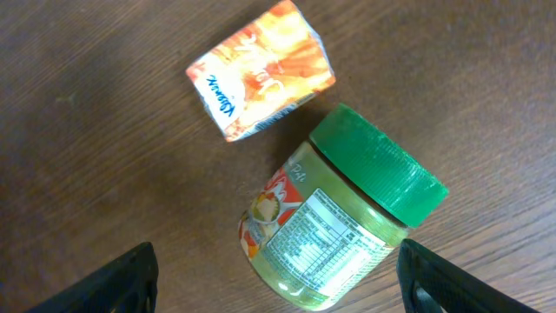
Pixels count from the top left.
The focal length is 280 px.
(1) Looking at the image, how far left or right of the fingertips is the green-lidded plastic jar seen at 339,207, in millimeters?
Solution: 25 mm right
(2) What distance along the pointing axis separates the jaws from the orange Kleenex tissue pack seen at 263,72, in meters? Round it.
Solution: 0.09 m
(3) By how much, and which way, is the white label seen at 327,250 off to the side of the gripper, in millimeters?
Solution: 21 mm right
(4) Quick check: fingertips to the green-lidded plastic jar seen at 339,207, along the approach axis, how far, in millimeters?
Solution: 22 mm
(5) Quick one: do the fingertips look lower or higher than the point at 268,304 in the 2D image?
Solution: higher
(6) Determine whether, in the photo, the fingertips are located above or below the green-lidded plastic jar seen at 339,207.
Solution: below
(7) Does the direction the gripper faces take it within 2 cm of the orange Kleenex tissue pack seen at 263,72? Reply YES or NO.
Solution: NO
